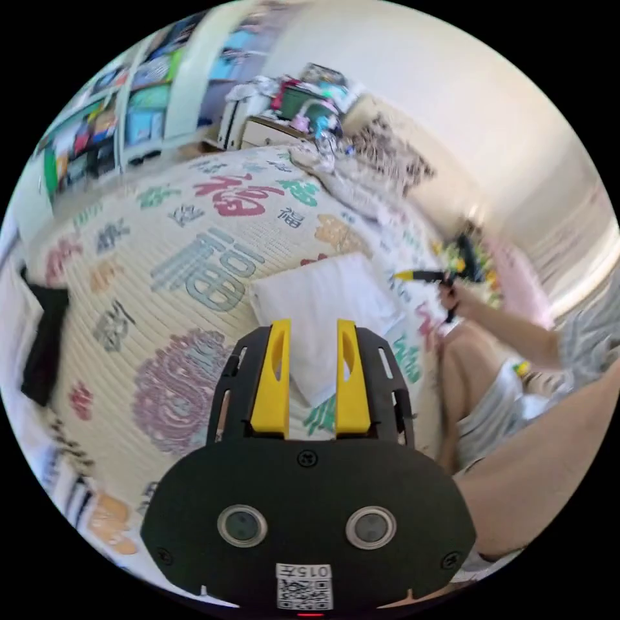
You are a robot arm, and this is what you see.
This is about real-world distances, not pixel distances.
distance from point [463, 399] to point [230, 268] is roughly 658 mm
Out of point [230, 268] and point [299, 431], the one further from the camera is point [230, 268].
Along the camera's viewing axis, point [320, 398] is 272 mm out.
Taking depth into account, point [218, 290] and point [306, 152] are 964 mm apart.
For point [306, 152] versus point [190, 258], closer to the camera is point [190, 258].
